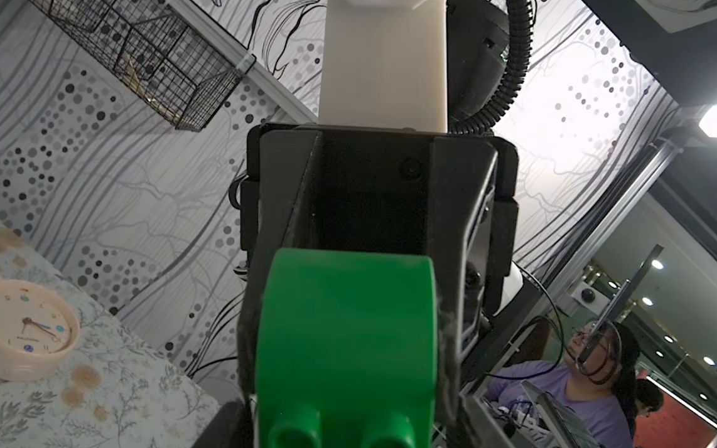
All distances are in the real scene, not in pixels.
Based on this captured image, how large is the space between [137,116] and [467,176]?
78.8cm

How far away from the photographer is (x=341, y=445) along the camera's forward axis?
8.3cm

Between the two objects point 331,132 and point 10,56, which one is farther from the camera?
point 10,56

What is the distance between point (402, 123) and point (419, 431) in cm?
10.2

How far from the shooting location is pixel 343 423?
0.082 meters

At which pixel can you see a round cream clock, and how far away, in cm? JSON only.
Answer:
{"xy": [16, 330], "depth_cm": 53.1}

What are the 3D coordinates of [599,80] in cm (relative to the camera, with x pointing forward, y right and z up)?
(88.7, 50.7, 28.6)

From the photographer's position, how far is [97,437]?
0.552 m

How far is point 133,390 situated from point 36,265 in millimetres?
256

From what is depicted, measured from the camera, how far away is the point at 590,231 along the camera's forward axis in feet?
3.034

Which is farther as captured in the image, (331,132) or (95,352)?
(95,352)

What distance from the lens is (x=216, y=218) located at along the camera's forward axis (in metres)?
0.818

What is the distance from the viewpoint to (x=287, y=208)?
120 mm

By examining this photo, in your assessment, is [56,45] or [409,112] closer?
[409,112]

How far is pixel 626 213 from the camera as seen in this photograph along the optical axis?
93.2 centimetres

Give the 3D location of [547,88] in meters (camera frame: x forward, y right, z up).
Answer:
(0.865, 0.388, 0.265)

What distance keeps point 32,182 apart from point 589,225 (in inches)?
43.59

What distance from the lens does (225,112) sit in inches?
31.14
